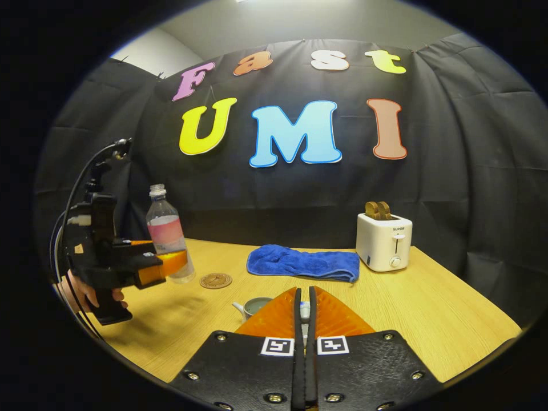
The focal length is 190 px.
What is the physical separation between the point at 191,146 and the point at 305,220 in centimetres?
63.7

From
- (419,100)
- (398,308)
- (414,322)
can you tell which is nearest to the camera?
(414,322)

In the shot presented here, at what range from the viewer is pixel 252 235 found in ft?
2.41

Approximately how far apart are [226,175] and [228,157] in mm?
84

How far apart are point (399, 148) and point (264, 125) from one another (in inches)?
21.26

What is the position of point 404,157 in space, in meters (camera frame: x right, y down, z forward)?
(0.482, -0.216, 0.537)

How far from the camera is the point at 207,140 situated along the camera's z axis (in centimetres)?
72.0

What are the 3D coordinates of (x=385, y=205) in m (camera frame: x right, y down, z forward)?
(0.324, -0.001, 0.461)

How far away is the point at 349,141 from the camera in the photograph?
58.8cm

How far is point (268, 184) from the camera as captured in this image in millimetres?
685

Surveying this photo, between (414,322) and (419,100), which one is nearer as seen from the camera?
(414,322)

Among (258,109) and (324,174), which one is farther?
(258,109)

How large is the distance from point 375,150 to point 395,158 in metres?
0.09

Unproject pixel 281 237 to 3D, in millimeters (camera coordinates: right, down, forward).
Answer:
(26, 142, 699)

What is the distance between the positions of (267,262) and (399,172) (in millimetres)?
588

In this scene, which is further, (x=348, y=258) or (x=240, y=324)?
(x=348, y=258)

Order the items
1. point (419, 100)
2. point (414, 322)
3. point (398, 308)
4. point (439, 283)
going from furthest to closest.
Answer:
point (419, 100) → point (439, 283) → point (398, 308) → point (414, 322)

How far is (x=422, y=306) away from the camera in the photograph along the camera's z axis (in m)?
0.20

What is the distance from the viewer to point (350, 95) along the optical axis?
0.57m

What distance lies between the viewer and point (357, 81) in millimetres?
555

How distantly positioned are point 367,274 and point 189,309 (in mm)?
447

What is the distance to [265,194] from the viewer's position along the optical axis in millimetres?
692

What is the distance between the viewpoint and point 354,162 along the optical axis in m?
0.59
